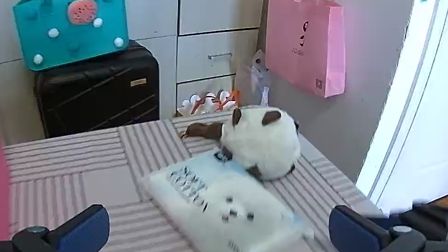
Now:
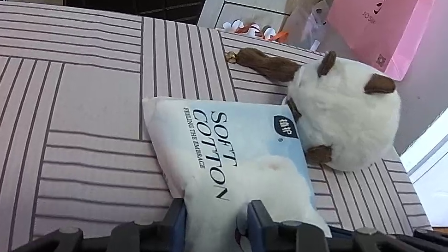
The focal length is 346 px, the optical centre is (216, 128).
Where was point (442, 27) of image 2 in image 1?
[359, 34]
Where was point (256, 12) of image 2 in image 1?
[207, 82]
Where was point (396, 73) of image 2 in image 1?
[335, 88]
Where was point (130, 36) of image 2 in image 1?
[113, 143]
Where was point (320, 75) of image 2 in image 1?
[234, 125]
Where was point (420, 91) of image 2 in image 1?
[361, 94]
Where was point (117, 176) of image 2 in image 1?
[135, 224]
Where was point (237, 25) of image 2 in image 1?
[195, 99]
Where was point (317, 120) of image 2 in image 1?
[241, 152]
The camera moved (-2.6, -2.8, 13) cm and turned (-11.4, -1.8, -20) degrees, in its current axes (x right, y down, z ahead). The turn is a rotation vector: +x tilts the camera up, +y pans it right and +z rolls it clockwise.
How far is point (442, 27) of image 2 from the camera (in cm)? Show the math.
Same point in image 1: (359, 34)
Lens distortion: too large to triangulate
Depth by eye ≈ 65.8 cm
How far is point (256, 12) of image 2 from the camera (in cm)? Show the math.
Same point in image 1: (207, 82)
Lens distortion: too large to triangulate
Depth by eye ≈ 114.4 cm
